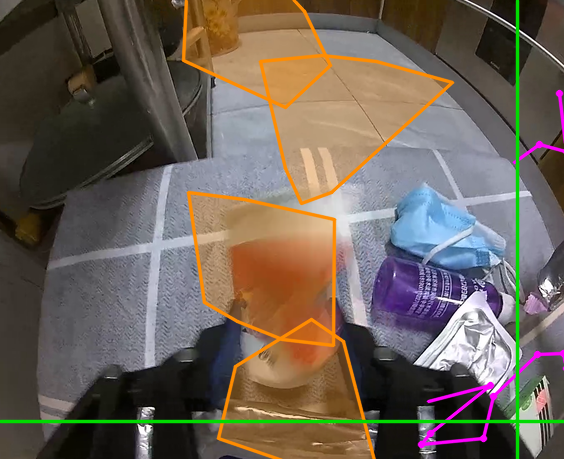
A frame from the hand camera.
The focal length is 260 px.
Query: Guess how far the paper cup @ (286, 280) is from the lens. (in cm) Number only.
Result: 10.9
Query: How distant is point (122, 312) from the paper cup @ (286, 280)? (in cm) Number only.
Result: 11.6
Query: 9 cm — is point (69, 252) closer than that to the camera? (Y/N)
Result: N
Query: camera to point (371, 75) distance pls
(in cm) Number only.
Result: 72.6
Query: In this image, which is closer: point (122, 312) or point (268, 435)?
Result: point (268, 435)
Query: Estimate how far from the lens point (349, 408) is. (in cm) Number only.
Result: 11.5
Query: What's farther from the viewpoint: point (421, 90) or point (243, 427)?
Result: point (421, 90)
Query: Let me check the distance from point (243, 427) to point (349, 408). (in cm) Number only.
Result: 6.1
